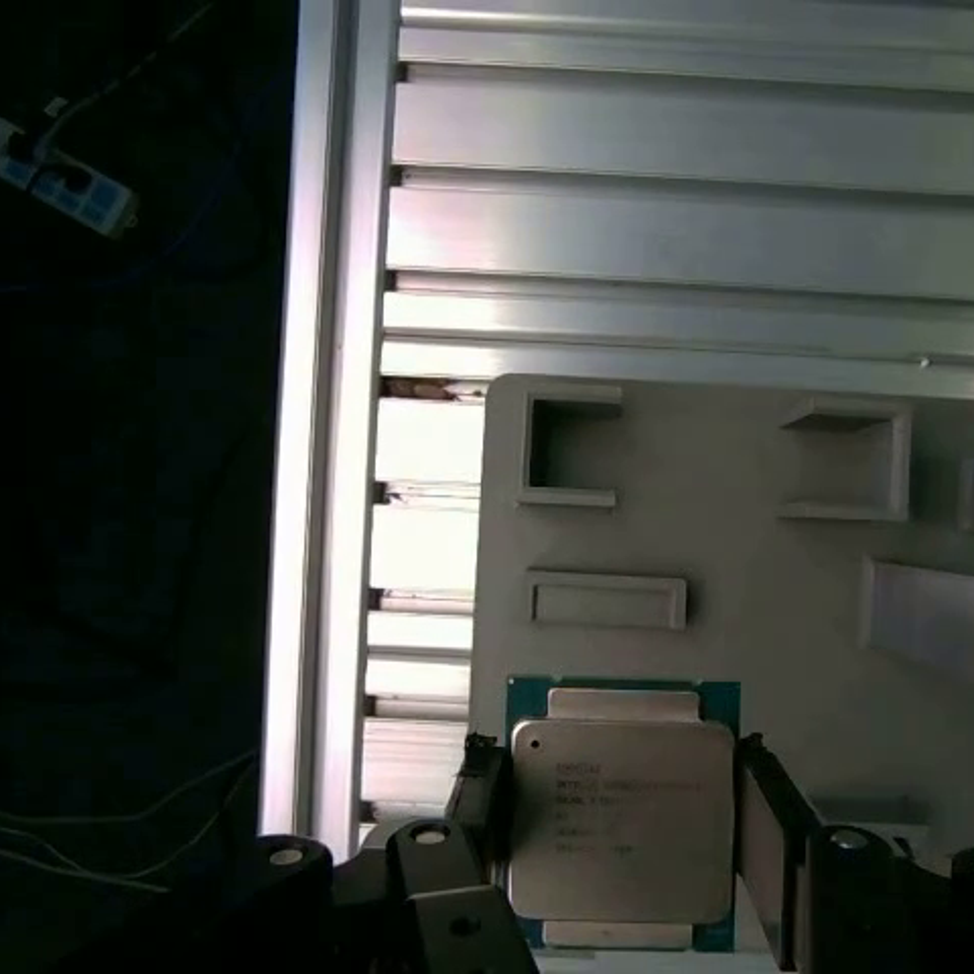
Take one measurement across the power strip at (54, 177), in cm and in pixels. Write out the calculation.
Actual size ≈ 7.3 cm
Edge pixels: (42, 200), (67, 156)
Size in the image = √((67 - 42)² + (200 - 156)²) = 51 px
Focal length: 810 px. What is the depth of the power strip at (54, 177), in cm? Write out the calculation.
Depth = focal length · actual size / size in the image = 810 · 7.3 / 51 = 115.9 cm
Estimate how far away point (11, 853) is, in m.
1.150
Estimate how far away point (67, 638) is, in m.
1.142
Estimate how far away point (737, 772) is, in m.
0.152
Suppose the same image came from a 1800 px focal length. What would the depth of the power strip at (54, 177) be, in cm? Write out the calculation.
Depth = focal length · actual size / size in the image = 1800 · 7.3 / 51 = 257.6 cm
